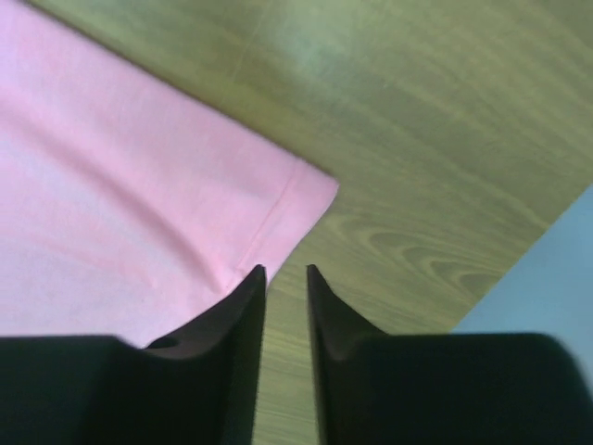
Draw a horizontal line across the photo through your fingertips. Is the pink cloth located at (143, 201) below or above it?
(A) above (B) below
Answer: (A) above
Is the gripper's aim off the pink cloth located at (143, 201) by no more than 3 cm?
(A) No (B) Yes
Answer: (A) No
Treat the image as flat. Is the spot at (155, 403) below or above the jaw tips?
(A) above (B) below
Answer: (B) below
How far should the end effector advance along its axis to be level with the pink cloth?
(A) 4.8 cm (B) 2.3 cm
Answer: (A) 4.8 cm
